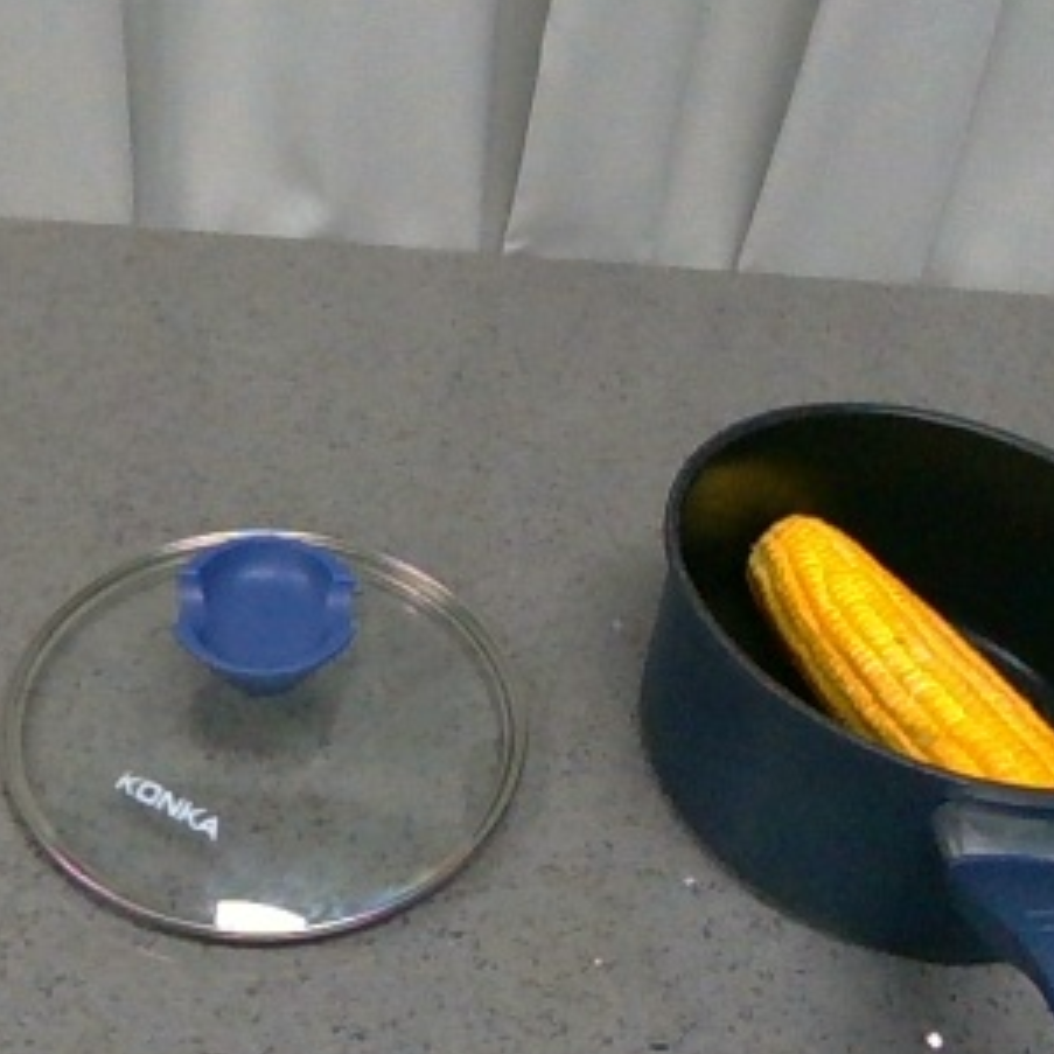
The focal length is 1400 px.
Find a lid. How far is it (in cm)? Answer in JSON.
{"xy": [267, 737], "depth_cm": 45.6}
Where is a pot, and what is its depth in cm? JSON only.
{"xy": [817, 758], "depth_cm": 37.2}
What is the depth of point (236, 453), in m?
0.59
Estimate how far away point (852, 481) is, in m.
0.49
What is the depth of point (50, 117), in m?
0.71
